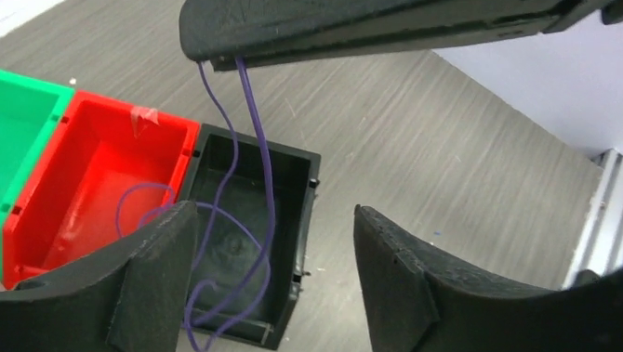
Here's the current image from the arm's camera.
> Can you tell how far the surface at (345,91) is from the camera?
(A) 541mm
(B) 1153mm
(A)
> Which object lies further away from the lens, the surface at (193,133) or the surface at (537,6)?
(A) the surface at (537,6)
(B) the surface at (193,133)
(B)
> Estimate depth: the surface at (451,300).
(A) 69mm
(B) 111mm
(A)
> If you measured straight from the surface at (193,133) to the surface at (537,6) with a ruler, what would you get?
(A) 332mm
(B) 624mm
(A)
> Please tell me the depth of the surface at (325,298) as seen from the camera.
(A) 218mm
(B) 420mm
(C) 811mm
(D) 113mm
(B)
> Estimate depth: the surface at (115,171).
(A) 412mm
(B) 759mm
(A)
